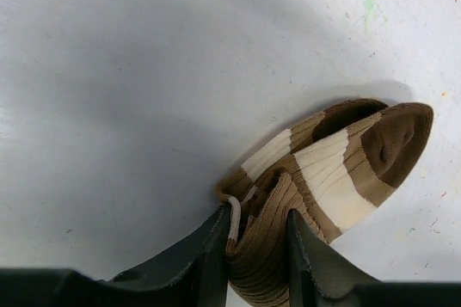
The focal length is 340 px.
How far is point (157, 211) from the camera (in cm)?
13.8
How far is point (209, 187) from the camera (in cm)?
14.6
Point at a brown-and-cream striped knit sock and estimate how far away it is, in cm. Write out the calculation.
Pixel: (331, 168)
Endpoints: (233, 288), (371, 100)
Span in pixels = √((371 − 233)² + (288 − 100)²) = 233 px
True span ≈ 10.8 cm
Distance = focal length × true span ÷ span in pixels = 340 × 10.8 ÷ 233 = 15.8 cm
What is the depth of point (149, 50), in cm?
11.1
